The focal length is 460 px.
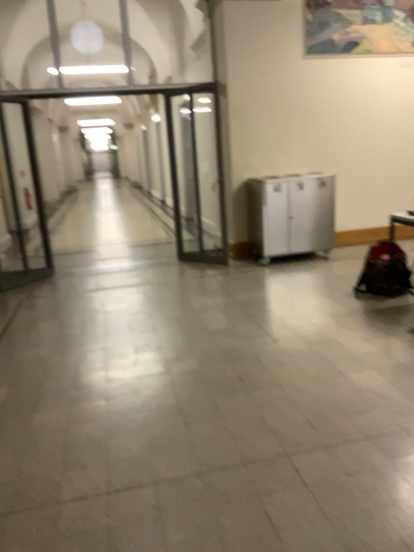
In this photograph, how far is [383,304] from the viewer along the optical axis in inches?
155

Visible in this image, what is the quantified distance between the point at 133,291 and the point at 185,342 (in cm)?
154

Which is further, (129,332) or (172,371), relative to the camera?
(129,332)

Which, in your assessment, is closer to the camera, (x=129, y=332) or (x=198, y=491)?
(x=198, y=491)

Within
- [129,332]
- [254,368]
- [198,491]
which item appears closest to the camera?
[198,491]

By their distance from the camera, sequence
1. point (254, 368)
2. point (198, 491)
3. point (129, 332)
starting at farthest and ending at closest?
point (129, 332) > point (254, 368) > point (198, 491)

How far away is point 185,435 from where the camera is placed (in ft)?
7.56

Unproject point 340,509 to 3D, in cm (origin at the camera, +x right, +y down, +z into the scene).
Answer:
(51, 91, 176)

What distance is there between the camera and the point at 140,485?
6.49ft

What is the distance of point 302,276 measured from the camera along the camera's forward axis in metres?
4.88

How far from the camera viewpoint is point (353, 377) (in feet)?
9.03

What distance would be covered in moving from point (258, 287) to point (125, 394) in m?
2.26

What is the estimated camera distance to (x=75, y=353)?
339cm

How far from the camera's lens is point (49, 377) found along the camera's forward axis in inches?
120

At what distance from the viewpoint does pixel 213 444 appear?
2.22 m

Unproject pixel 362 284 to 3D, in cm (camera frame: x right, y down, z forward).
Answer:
(144, 14, 427)

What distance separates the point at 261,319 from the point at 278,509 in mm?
2101

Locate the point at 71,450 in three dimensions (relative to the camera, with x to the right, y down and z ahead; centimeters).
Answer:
(-66, 88, 225)

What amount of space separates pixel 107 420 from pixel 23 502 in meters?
0.62

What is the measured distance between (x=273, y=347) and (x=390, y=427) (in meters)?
1.11

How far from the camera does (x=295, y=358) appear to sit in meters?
3.06

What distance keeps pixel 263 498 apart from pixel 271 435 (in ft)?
1.40
